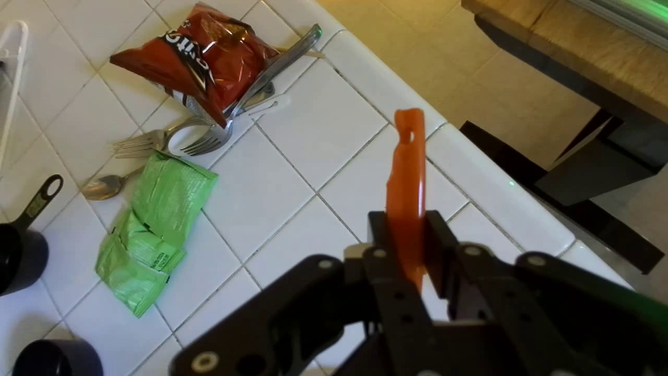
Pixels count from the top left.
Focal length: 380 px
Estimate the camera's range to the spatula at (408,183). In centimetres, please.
roughly 15.7 cm

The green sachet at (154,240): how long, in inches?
roughly 6.8 in

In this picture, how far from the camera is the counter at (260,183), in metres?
roughly 0.428 m

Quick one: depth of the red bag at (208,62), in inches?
roughly 16.8 in

